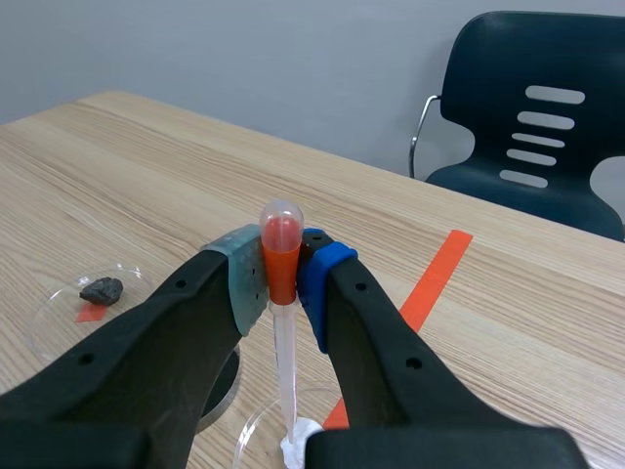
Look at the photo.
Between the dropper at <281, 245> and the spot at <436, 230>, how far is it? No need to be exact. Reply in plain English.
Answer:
The distance from the spot at <436, 230> to the dropper at <281, 245> is 0.29m.
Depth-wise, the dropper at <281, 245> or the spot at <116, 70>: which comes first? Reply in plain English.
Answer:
Of the spot at <116, 70> and the dropper at <281, 245>, the one nearer the lens is the dropper at <281, 245>.
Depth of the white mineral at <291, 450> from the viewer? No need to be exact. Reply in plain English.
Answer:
The distance from the camera to the white mineral at <291, 450> is 0.21m.
